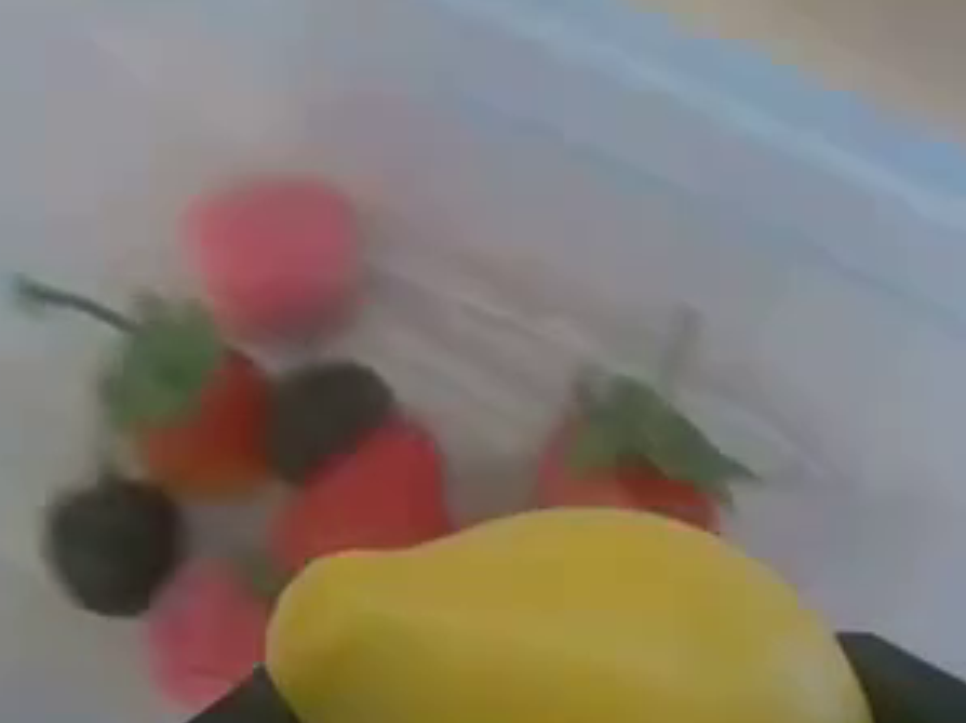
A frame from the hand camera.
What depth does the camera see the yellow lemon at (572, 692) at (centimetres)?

7.9 cm.

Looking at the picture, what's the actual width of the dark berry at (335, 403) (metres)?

0.022 m.

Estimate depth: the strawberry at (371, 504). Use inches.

6.7 in.

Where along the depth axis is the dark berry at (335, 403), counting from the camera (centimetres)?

17.5 cm.

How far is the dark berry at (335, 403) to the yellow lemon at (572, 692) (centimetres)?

10.6 cm.

